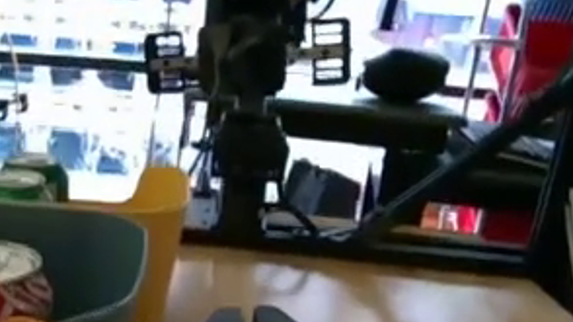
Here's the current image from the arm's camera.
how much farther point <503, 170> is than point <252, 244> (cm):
27.8
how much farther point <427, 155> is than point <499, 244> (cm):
23.6
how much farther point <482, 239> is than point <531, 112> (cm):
12.5
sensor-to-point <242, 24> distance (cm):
55.9
